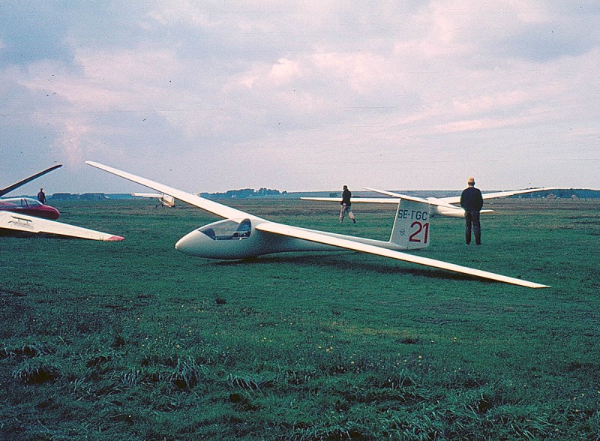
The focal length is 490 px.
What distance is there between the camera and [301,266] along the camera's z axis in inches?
526

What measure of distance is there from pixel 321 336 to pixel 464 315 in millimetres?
2767

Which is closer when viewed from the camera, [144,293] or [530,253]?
[144,293]

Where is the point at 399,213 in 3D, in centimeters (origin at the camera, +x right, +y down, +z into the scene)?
(303, -22, 1495)

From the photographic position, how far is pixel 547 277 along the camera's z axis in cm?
1156

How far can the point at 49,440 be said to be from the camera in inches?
145

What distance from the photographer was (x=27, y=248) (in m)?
15.7

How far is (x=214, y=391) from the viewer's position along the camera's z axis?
464 centimetres

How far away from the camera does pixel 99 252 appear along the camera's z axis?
15055 mm

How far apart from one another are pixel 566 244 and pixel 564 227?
8.89 m

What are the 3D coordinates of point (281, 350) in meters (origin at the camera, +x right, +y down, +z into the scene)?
(-0.21, 1.52, 5.71)

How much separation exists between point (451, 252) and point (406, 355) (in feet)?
37.8

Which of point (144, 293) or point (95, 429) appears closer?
point (95, 429)

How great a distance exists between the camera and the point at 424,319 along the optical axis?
25.1ft

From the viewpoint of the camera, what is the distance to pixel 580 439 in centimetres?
377

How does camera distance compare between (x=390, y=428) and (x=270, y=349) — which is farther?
(x=270, y=349)

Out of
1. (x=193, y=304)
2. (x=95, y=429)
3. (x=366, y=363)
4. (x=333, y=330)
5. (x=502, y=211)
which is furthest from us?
(x=502, y=211)

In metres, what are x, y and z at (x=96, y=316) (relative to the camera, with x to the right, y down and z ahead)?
(-2.96, 1.40, 7.14)

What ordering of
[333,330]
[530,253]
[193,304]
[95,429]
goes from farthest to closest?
[530,253], [193,304], [333,330], [95,429]

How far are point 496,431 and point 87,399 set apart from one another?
3510 mm

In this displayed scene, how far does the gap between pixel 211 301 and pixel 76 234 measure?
11214 mm

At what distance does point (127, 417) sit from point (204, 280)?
6.92 m

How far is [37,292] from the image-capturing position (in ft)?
29.1
